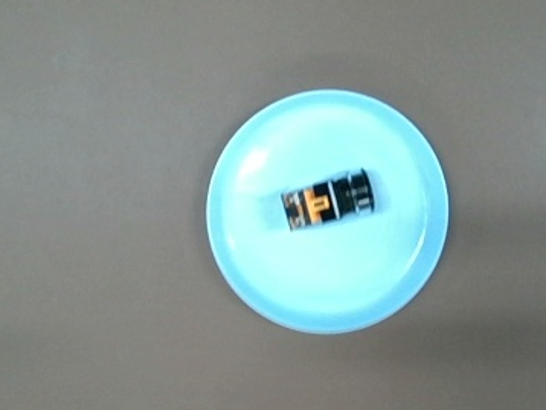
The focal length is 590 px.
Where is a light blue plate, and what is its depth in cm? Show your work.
Position in the image: (330, 278)
Opposite edges: (327, 90), (327, 333)
Size in pixels = 333 - 90 = 243 px
True size ~ 18.8 cm
Distance = focal length * true size / size in pixels = 590 * 18.8 / 243 = 45.6 cm
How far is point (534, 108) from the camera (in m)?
0.45
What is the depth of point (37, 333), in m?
0.49
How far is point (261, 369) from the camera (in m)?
0.49
